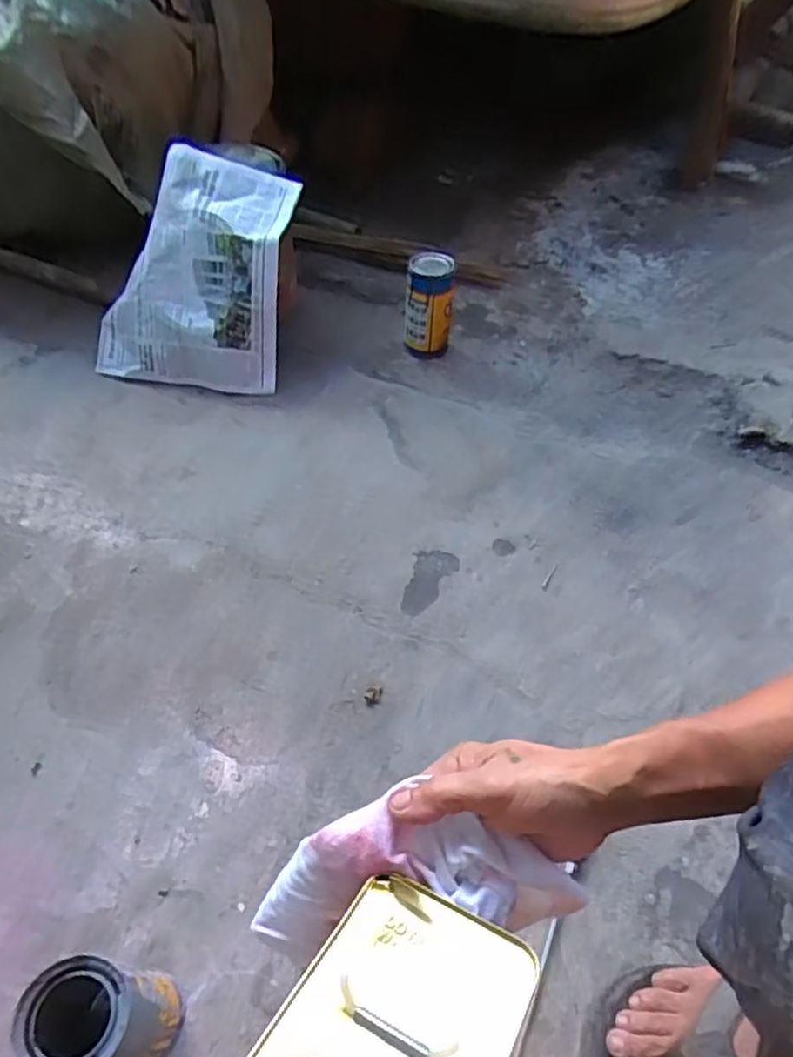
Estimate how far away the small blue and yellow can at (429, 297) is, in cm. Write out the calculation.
Edges: (432, 250), (424, 357)
Physical size ≈ 16.4 cm
Apparent size = √((432 − 424)² + (357 − 250)²) = 107 px
Focal length ≈ 660 px
Distance from the camera = focal length × physical size ÷ apparent size = 660 × 16.4 ÷ 107 = 101.2 cm
